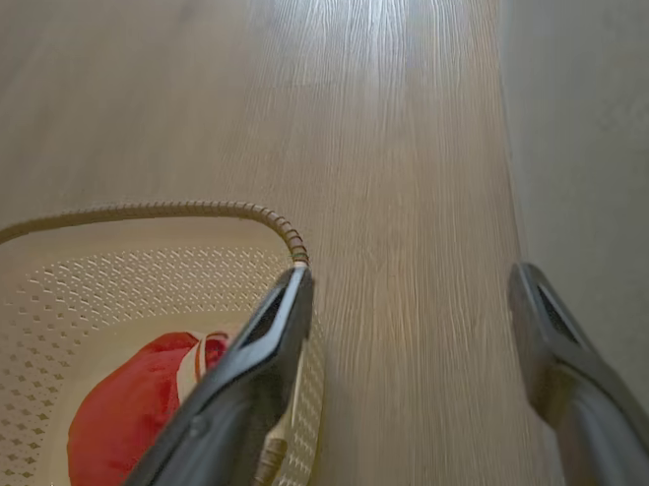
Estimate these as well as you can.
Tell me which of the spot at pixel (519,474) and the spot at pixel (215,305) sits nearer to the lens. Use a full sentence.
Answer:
Measured from the camera, the closer of the spot at pixel (519,474) and the spot at pixel (215,305) is the spot at pixel (519,474).
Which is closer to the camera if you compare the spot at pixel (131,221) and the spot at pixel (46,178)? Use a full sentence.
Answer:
Looking at the spot at pixel (131,221) and the spot at pixel (46,178), what sits nearer the lens is the spot at pixel (131,221).
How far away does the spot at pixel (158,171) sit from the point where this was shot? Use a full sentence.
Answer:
From the viewpoint of this photo, the spot at pixel (158,171) is 24.7 inches away.
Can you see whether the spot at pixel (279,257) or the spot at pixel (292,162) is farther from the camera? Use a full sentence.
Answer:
Comparing how far the spot at pixel (279,257) and the spot at pixel (292,162) are from the camera, the farther is the spot at pixel (292,162).
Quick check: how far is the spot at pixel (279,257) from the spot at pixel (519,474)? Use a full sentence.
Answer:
As the crow flies, the spot at pixel (279,257) to the spot at pixel (519,474) is 9.8 inches.
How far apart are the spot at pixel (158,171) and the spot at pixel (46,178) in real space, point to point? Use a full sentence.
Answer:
The vector from the spot at pixel (158,171) to the spot at pixel (46,178) has a length of 6.0 inches.
